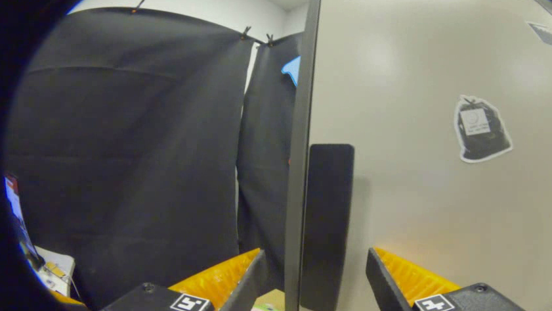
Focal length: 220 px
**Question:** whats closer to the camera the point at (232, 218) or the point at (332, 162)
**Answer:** point at (332, 162)

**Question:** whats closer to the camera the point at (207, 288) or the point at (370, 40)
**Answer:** point at (207, 288)

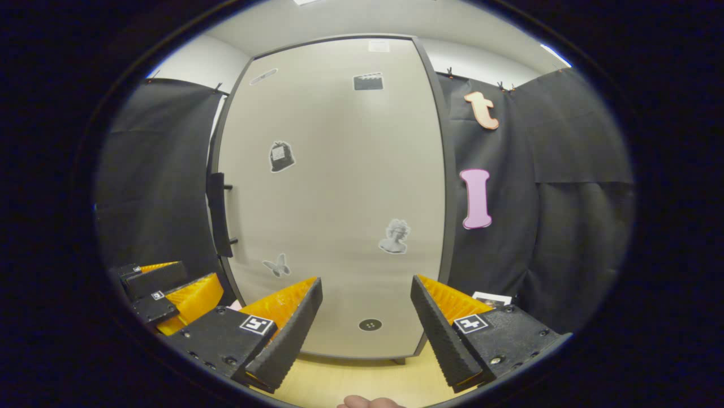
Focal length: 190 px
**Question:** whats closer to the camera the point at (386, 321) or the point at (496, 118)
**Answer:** point at (386, 321)

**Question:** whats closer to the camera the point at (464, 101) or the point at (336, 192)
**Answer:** point at (336, 192)

